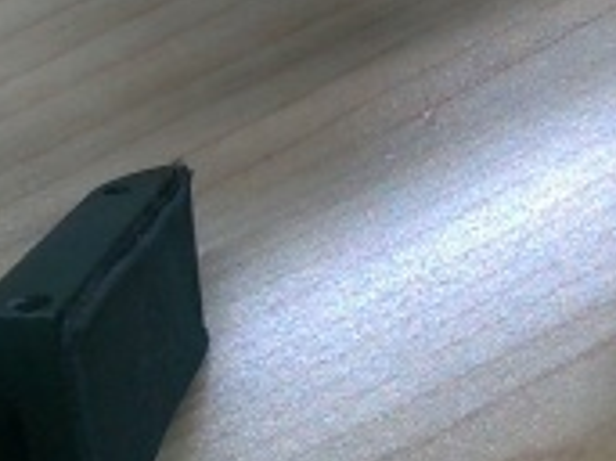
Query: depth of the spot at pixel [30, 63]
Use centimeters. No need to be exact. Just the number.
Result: 13
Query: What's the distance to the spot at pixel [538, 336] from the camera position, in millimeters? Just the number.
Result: 107
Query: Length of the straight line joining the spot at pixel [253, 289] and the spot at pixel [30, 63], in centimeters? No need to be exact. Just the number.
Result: 5
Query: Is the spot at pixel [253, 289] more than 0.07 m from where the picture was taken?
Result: yep
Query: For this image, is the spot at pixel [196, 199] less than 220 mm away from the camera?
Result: yep
